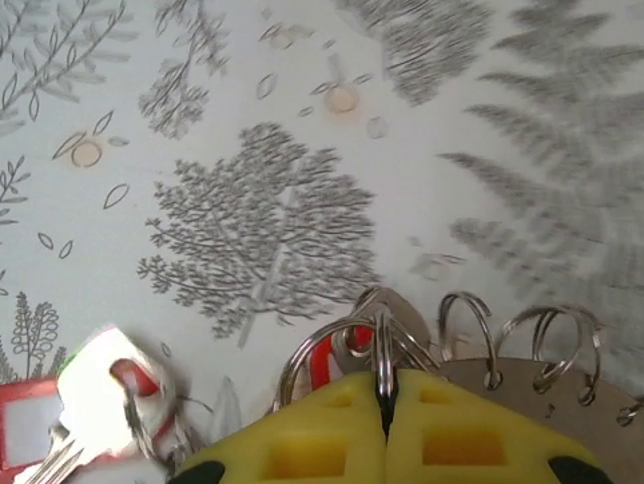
### From the camera's perspective, should a hand pushing the key at x=54, y=467 sideways away from the gripper start on its left or right side?
Right

### If this photo were cut into a left photo and a right photo, which one, left or right, would the key at x=54, y=467 mostly fit into?
Left

